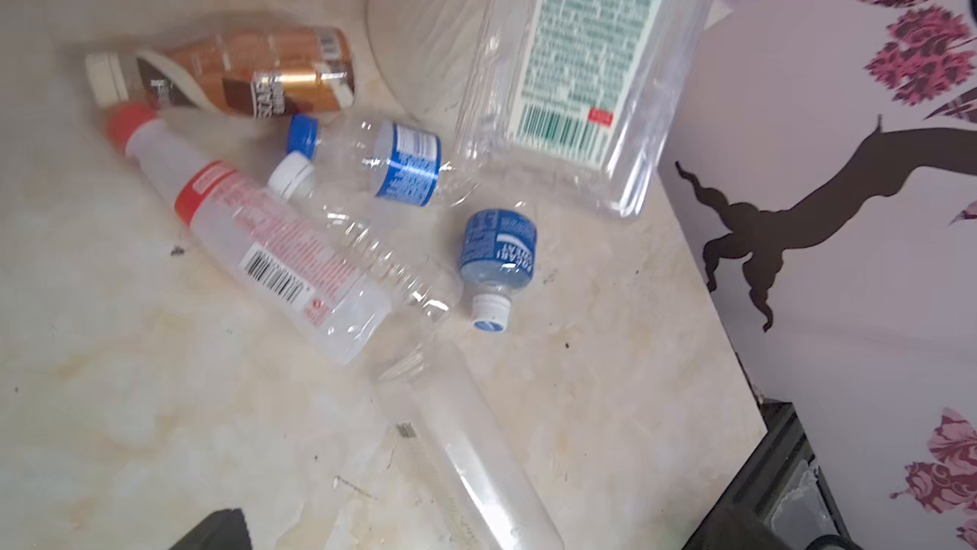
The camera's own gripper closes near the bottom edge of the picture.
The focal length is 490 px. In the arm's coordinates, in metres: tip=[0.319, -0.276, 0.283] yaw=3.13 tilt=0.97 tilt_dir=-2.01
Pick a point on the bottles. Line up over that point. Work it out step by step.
Bottles: at (362, 215)
Going straight down, the gripper lands at: (245, 496)
Offset right in the image ≈ 0.059 m
Offset up in the image ≈ 0.198 m
Image right, in the arm's axes = (cos(yaw), sin(yaw)) = (cos(3.13), sin(3.13)) = (-1.000, 0.012)
Image up, in the arm's axes = (-sin(yaw), cos(yaw)) = (-0.012, -1.000)
Move = offset right · image right + offset up · image up = 0.059 · (-1.000, 0.012) + 0.198 · (-0.012, -1.000) = (-0.061, -0.197) m
New position = tip + move = (0.319, -0.276) + (-0.061, -0.197) = (0.258, -0.473) m
Distance to move = √((-0.061)² + (-0.197)²) = 0.206 m
Already lined up (within 0.02 m)? 0.206 ≥ 0.02, so no
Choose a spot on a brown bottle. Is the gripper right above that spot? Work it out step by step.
Brown bottle: at (252, 71)
Going straight down, the gripper lands at: (245, 496)
Offset right in the image ≈ -0.044 m
Offset up in the image ≈ 0.248 m
Image right, in the arm's axes = (cos(yaw), sin(yaw)) = (cos(3.13), sin(3.13)) = (-1.000, 0.012)
Image up, in the arm's axes = (-sin(yaw), cos(yaw)) = (-0.012, -1.000)
Move = offset right · image right + offset up · image up = -0.044 · (-1.000, 0.012) + 0.248 · (-0.012, -1.000) = (0.041, -0.249) m
New position = tip + move = (0.319, -0.276) + (0.041, -0.249) = (0.360, -0.525) m
Distance to move = √(0.041² + (-0.249)²) = 0.252 m
Lined up (within 0.02 m)? 0.252 ≥ 0.02, so no
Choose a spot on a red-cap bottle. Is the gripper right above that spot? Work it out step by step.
Red-cap bottle: at (267, 239)
Going straight down, the gripper lands at: (245, 496)
Offset right in the image ≈ -0.019 m (as if seen from straight overhead; perspective puts the point's pixel right of the landing spot)
Offset up in the image ≈ 0.139 m
Image right, in the arm's axes = (cos(yaw), sin(yaw)) = (cos(3.13), sin(3.13)) = (-1.000, 0.012)
Image up, in the arm's axes = (-sin(yaw), cos(yaw)) = (-0.012, -1.000)
Move = offset right · image right + offset up · image up = -0.019 · (-1.000, 0.012) + 0.139 · (-0.012, -1.000) = (0.017, -0.139) m
New position = tip + move = (0.319, -0.276) + (0.017, -0.139) = (0.336, -0.415) m
Distance to move = √(0.017² + (-0.139)²) = 0.140 m
Lined up (within 0.02 m)? 0.140 ≥ 0.02, so no
